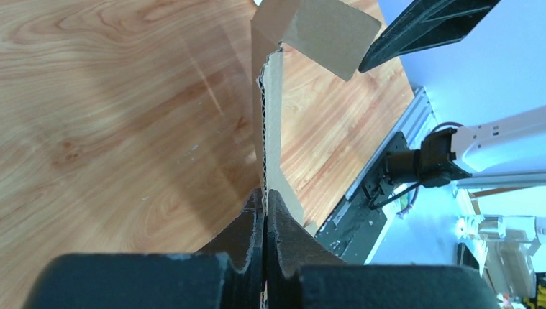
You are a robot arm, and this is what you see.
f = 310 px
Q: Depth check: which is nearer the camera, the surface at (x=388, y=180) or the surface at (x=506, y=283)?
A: the surface at (x=388, y=180)
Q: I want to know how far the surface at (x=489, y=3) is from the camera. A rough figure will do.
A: 18 cm
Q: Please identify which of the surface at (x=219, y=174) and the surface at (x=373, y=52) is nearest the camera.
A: the surface at (x=373, y=52)
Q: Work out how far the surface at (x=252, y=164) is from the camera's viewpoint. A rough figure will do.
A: 41 cm
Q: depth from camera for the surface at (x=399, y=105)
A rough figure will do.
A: 71 cm
